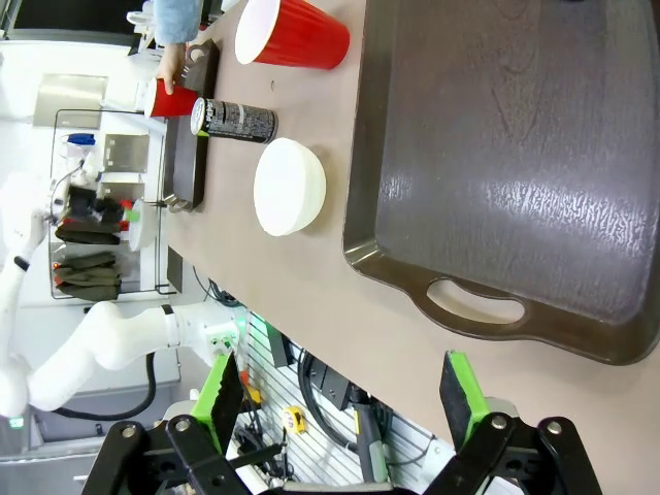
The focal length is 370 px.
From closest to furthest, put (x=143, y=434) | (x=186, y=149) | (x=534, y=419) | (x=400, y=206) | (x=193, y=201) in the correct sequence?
(x=143, y=434), (x=534, y=419), (x=400, y=206), (x=193, y=201), (x=186, y=149)

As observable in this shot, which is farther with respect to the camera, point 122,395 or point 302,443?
point 122,395

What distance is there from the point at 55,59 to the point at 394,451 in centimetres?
427.6

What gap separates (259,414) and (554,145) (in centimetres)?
92.2

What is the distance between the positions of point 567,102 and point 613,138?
42mm

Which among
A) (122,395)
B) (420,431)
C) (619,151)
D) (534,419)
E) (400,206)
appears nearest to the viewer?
(619,151)

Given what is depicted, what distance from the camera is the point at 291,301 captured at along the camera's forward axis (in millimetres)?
502

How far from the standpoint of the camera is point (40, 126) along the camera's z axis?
2.809 meters

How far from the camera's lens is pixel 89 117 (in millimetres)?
3114

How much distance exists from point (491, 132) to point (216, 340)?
858 mm

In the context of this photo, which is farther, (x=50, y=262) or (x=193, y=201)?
(x=50, y=262)

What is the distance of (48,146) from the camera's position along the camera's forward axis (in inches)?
115.37

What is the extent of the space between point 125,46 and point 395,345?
4185mm

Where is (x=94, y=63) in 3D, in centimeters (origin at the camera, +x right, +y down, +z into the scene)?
(-243.9, -197.8, 294.6)

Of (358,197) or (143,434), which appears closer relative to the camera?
(143,434)

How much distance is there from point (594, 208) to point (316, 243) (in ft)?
1.034

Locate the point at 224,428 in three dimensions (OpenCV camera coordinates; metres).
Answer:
(-0.034, 0.055, 0.107)

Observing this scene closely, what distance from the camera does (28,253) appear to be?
2.082 feet

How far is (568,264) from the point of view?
0.218 meters

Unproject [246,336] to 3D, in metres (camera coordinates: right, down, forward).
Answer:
(-0.218, 0.212, 0.942)

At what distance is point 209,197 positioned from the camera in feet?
2.425

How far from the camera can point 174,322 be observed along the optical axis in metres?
0.884

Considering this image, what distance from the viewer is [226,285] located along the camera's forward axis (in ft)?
2.234
